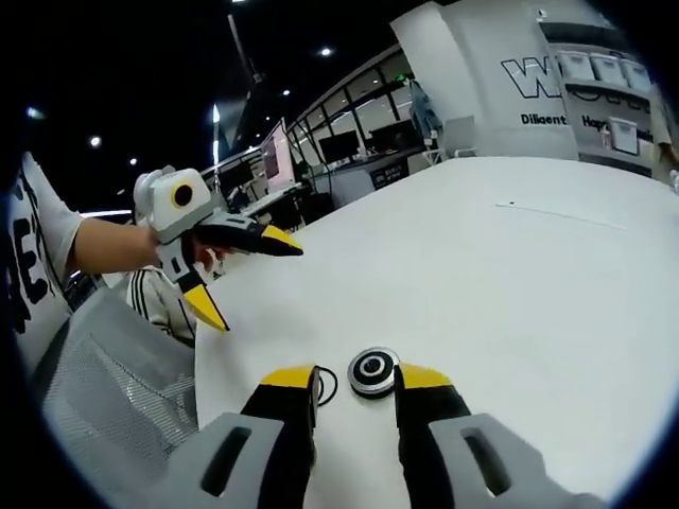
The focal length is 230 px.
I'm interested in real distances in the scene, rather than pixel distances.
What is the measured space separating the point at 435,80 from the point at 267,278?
2.504m

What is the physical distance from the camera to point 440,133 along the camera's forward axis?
190.4cm

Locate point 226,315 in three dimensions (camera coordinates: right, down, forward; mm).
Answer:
(-212, 95, 342)

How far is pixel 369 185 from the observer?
1.984 metres

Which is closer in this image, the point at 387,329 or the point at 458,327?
the point at 458,327

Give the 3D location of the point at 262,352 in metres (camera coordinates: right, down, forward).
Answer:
(-0.101, 0.108, 0.236)

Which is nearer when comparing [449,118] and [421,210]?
[421,210]

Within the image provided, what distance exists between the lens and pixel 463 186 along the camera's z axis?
1.725ft

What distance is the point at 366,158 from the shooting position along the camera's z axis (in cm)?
215.0

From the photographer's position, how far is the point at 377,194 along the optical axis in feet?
2.319

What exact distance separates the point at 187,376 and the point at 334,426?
0.241 m

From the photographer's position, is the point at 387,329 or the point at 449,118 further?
the point at 449,118

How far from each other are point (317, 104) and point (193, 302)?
15.100ft

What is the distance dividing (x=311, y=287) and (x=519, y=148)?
112.8 cm

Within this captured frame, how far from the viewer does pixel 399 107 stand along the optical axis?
2769 mm

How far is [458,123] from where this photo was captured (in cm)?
174.1

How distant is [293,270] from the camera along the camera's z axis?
0.409 m
